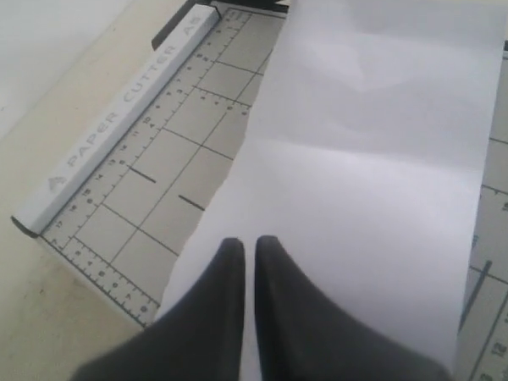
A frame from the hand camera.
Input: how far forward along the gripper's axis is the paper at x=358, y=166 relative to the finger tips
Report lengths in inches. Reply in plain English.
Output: Along where the gripper points, the separation between its tips and the paper at x=358, y=166 is 2.3 in.
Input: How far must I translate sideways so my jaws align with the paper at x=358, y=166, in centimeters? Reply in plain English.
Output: Centering the tool tip on the paper at x=358, y=166 calls for a sideways translation of 4.9 cm right.
